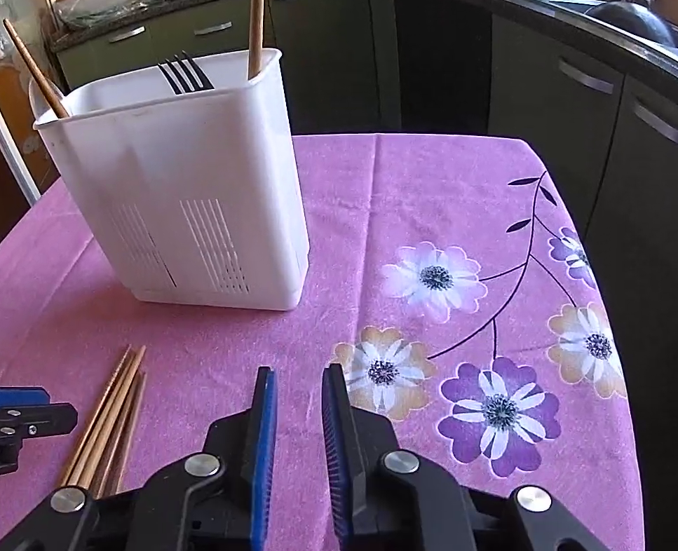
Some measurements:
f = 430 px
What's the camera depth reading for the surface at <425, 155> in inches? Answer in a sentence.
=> The distance from the camera to the surface at <425, 155> comes out to 16.3 in.
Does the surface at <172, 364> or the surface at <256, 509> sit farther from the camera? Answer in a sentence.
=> Of the pair the surface at <172, 364> and the surface at <256, 509>, the one farther out is the surface at <172, 364>.
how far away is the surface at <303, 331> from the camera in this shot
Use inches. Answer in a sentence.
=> The picture puts the surface at <303, 331> at a depth of 10.8 in.
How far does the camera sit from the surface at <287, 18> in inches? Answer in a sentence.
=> The estimated depth of the surface at <287, 18> from the camera is 57.5 in.
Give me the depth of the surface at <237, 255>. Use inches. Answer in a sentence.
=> From the viewpoint of this photo, the surface at <237, 255> is 9.8 in away.
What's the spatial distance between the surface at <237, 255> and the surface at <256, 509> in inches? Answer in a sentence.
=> A straight line from the surface at <237, 255> to the surface at <256, 509> would be 7.5 in long.
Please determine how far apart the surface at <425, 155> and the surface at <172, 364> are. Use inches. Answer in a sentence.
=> The distance from the surface at <425, 155> to the surface at <172, 364> is 11.9 in.
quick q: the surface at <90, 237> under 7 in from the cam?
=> No
